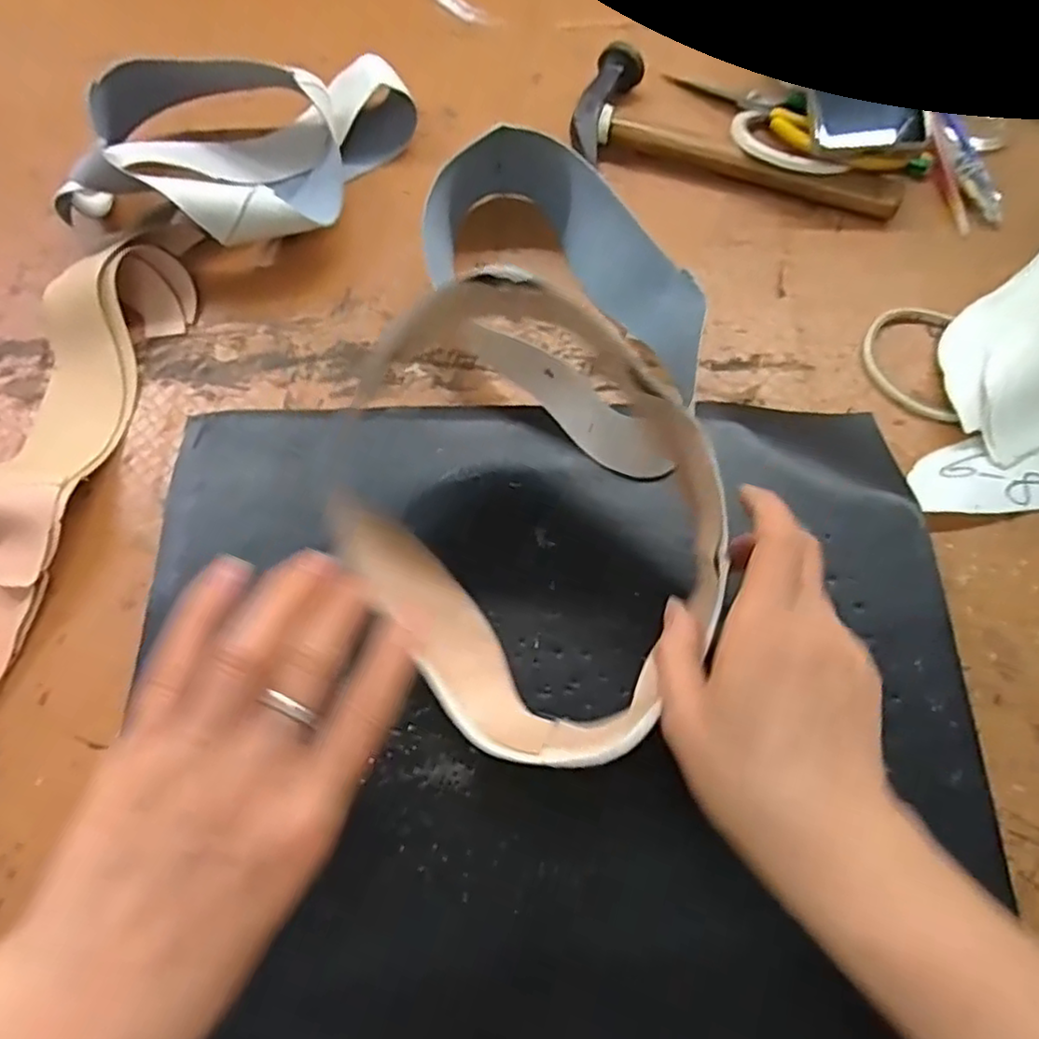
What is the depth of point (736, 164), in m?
0.481
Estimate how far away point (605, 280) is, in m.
0.397
